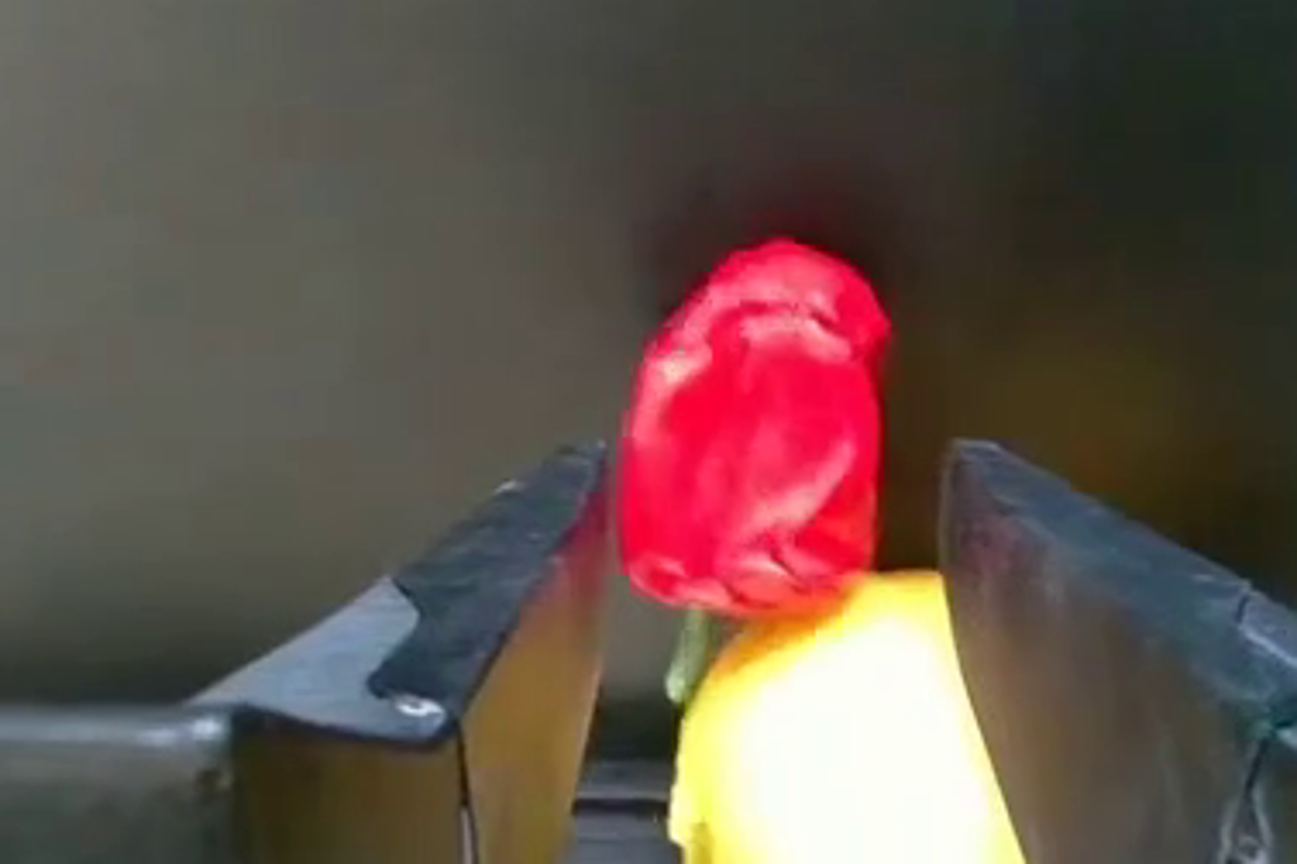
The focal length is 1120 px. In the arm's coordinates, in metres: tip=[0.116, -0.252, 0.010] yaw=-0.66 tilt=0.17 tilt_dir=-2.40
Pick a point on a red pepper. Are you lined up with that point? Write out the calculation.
Red pepper: at (748, 456)
Going straight down, the gripper lands at: (742, 492)
Offset right in the image: about -0.001 m
Offset up in the image: about 0.007 m
Image right, in the arm's axes = (cos(yaw), sin(yaw)) = (cos(-0.66), sin(-0.66)) = (0.790, -0.613)
Image up, in the arm's axes = (-sin(yaw), cos(yaw)) = (0.613, 0.790)
Move = offset right * image right + offset up * image up = -0.001 * (0.790, -0.613) + 0.007 * (0.613, 0.790) = (0.004, 0.006) m
Target = tip + move = (0.116, -0.252) + (0.004, 0.006) = (0.120, -0.246) m
Length of the move = sqrt(0.004^2 + 0.006^2) = 0.007 m
Lined up (within 0.02 m)? 0.007 < 0.02, so yes
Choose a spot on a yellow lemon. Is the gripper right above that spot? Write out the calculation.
Yellow lemon: at (841, 803)
Going straight down, the gripper lands at: (742, 492)
Offset right in the image: about 0.009 m
Offset up in the image: about -0.022 m
Image right, in the arm's axes = (cos(yaw), sin(yaw)) = (cos(-0.66), sin(-0.66)) = (0.790, -0.613)
Image up, in the arm's axes = (-sin(yaw), cos(yaw)) = (0.613, 0.790)
Move = offset right * image right + offset up * image up = 0.009 * (0.790, -0.613) + (-0.022) * (0.613, 0.790) = (-0.006, -0.023) m
Target = tip + move = (0.116, -0.252) + (-0.006, -0.023) = (0.110, -0.275) m
Length of the move = sqrt((-0.006)^2 + (-0.023)^2) = 0.024 m
Lined up (within 0.02 m)? 0.024 >= 0.02, so no
